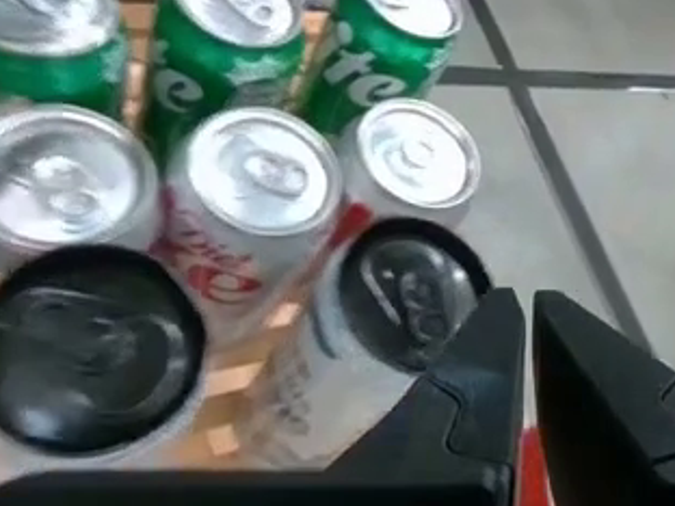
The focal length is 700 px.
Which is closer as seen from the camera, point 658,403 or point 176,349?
point 658,403

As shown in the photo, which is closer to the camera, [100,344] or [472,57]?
[100,344]

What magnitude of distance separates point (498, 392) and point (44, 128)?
0.707ft

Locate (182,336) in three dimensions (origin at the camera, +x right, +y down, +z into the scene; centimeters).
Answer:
(-3.8, 2.1, 19.3)

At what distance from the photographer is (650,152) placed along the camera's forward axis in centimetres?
203.8

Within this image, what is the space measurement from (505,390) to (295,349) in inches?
7.11

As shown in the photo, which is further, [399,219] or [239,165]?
[239,165]

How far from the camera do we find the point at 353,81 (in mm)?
348

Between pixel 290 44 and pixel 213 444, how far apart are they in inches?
7.12

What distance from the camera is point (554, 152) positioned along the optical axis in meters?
1.908

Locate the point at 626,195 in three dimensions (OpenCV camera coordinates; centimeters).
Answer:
(83.3, -16.3, 191.6)

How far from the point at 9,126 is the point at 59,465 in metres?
0.119

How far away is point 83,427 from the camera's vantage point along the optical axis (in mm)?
177

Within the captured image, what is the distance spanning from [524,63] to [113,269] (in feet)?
6.690

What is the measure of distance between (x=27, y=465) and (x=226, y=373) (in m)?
0.174

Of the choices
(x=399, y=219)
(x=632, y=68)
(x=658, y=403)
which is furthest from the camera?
(x=632, y=68)

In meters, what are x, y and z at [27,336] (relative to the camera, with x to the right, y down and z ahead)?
(-0.072, 0.019, 0.184)

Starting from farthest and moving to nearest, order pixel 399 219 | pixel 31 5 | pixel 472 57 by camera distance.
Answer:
pixel 472 57 → pixel 31 5 → pixel 399 219

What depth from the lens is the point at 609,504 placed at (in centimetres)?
6.7

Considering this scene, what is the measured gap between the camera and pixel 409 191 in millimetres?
283

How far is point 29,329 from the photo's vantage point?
0.185 meters

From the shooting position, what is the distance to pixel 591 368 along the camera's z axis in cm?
7.4

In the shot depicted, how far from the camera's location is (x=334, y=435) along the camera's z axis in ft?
0.872
